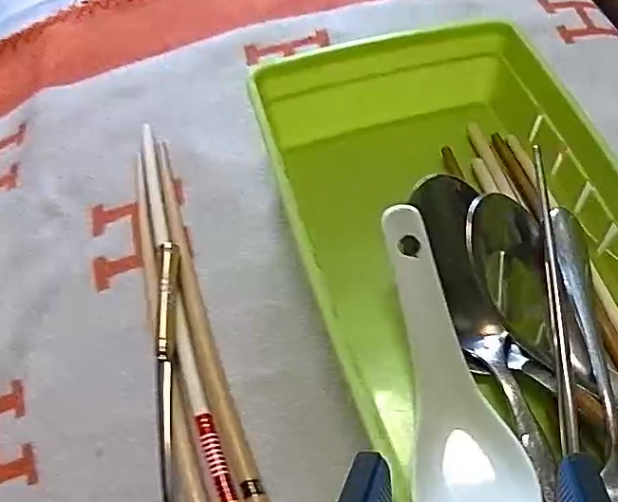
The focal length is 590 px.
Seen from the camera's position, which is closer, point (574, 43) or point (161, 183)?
point (161, 183)

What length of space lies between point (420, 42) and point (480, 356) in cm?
13.6

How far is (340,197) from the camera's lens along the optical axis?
24.7cm

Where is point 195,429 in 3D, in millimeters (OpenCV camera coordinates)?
(-43, 62, 202)

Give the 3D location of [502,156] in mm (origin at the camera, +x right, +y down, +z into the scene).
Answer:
(83, -43, 246)

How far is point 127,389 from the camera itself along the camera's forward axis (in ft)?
0.705

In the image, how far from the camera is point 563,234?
0.683ft

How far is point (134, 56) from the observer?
0.319 meters

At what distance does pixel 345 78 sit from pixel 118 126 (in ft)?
0.404

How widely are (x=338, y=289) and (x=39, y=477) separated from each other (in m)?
0.141

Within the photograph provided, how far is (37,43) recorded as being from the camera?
1.125 ft

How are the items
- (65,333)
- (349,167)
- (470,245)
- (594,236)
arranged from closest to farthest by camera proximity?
(470,245) < (594,236) < (65,333) < (349,167)

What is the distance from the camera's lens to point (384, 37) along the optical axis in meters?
0.234

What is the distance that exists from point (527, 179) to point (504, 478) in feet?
0.421

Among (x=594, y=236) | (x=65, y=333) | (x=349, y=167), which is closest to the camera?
(x=594, y=236)

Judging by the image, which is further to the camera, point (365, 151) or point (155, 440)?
point (365, 151)

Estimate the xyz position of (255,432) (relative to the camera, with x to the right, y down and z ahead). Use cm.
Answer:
(-2.1, 6.3, 20.0)

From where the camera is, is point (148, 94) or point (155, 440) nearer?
point (155, 440)

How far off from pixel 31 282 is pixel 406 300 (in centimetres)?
17.0

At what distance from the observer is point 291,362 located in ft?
0.698

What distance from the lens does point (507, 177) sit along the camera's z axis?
238 mm

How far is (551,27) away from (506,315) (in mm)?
204

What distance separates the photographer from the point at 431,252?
0.630 ft
